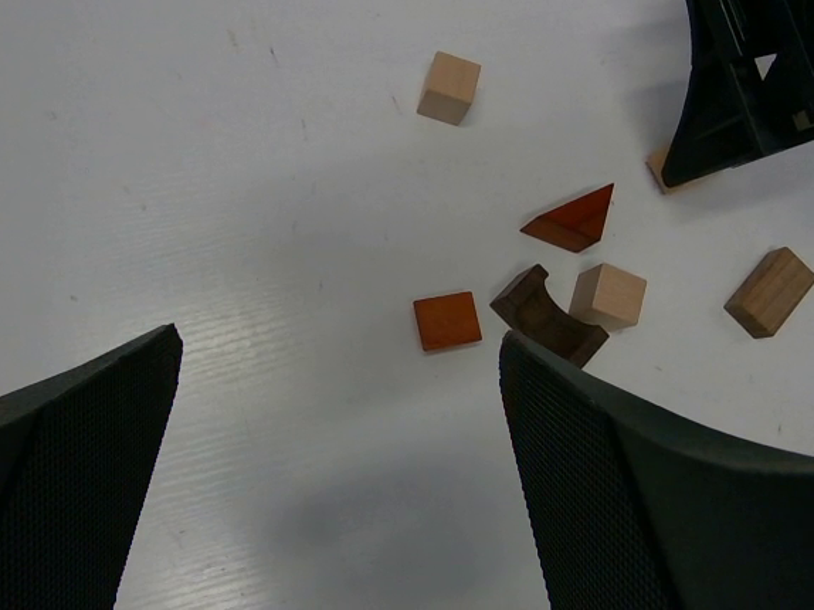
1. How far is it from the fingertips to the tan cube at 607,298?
It's 23.5 cm.
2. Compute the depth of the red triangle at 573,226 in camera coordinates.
I'd estimate 33.5 cm.
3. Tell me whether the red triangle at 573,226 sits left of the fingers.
Nope.
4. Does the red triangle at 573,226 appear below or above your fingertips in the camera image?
In the camera image, the red triangle at 573,226 is above the fingertips.
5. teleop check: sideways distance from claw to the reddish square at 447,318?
It comes to 5.6 cm to the right.
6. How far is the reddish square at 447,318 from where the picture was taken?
It's about 32.4 cm away.
